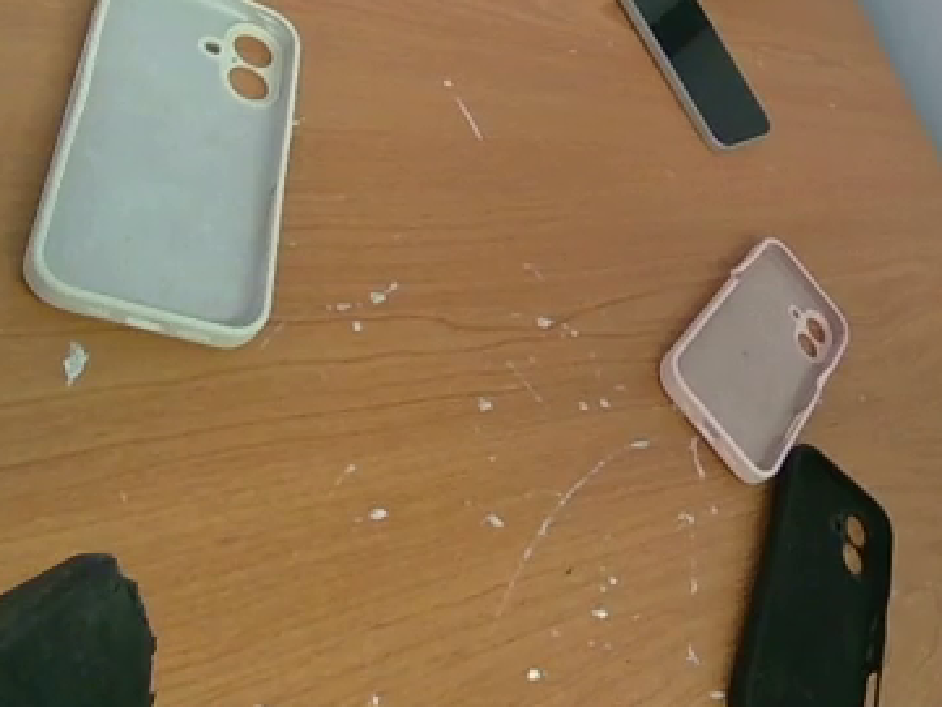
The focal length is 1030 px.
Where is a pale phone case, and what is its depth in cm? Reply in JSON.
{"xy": [157, 225], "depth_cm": 34.4}
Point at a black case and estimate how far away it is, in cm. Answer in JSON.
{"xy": [812, 643], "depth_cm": 45.4}
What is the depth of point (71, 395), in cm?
30.3
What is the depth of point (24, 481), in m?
0.283
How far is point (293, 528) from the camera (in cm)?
32.9
